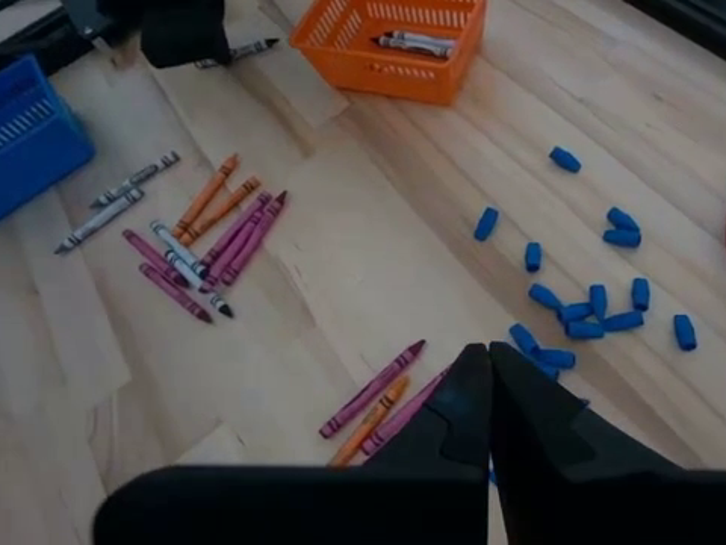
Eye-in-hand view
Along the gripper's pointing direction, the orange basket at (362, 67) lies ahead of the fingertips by 35.7 cm.
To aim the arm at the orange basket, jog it 7.6 cm left and 7.4 cm up.
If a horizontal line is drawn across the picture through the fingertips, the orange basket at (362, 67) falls above it.
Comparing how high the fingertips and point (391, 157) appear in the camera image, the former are lower.
